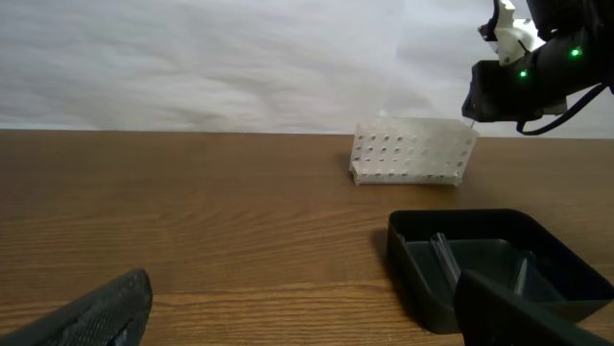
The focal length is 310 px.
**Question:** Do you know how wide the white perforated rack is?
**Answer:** That'd be about 104 mm.

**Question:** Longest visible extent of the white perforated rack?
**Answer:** About 196 mm, I think.

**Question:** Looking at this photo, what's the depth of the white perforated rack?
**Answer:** The depth is 482 mm.

